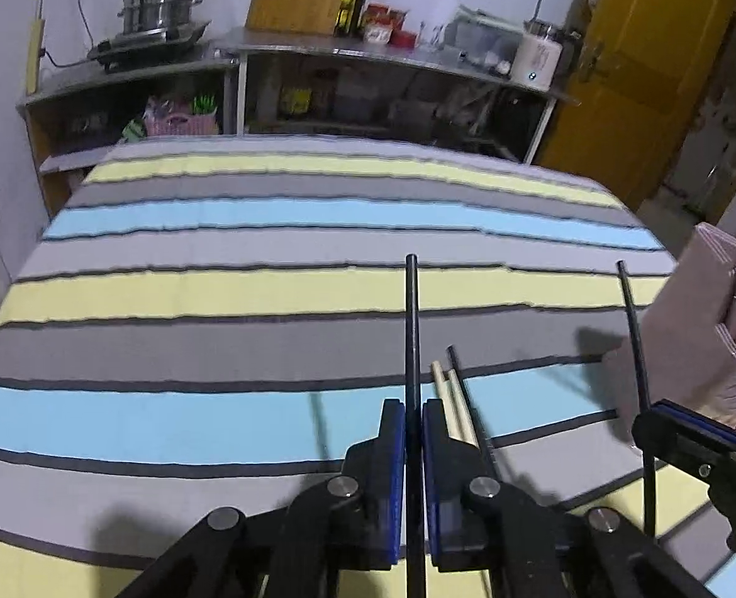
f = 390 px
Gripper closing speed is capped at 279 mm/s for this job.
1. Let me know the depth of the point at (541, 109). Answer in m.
1.170
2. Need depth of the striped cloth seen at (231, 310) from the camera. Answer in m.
0.254
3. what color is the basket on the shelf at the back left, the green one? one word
Pink
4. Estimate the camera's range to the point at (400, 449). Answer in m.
0.095
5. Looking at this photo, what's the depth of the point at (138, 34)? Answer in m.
0.759
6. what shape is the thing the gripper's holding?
long, thin and straight
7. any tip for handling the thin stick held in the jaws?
grip gently, keep it upright
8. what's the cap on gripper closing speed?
The gripper closing speed is capped at 279 mm/s.
